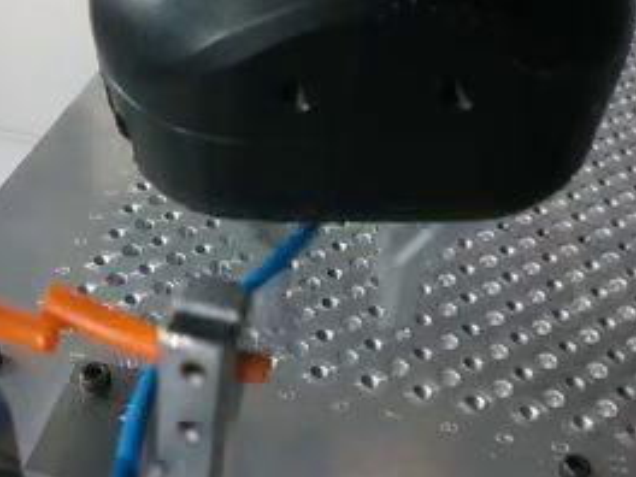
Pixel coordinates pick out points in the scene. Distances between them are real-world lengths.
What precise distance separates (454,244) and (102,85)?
228 millimetres

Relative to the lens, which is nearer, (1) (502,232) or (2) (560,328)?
(2) (560,328)

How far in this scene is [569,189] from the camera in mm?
414

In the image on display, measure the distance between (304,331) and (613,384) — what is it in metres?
0.12

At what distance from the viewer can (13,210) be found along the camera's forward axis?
331 mm

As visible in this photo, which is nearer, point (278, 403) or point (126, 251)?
point (278, 403)

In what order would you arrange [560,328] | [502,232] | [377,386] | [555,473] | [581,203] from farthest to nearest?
1. [581,203]
2. [502,232]
3. [560,328]
4. [377,386]
5. [555,473]

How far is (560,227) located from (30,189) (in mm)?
266

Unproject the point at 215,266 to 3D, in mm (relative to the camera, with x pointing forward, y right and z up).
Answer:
(323, -46, -12)

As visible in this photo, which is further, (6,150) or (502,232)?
(6,150)

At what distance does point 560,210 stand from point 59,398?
271mm

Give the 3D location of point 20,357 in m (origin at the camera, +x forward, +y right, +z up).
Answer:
(0.265, -0.110, -0.044)

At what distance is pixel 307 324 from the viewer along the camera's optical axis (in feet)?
0.99

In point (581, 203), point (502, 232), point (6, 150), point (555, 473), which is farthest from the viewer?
point (6, 150)

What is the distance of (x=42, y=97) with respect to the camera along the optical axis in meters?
1.55

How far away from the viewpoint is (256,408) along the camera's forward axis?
263mm

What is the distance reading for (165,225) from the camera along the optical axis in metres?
0.34

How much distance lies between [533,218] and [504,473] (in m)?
0.17

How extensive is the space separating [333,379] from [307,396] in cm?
1.4

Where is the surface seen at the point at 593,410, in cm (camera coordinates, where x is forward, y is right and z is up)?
(28.6, 10.5, -6.6)

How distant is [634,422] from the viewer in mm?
284

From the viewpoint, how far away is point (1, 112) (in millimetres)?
1582

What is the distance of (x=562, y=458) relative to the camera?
0.871 ft
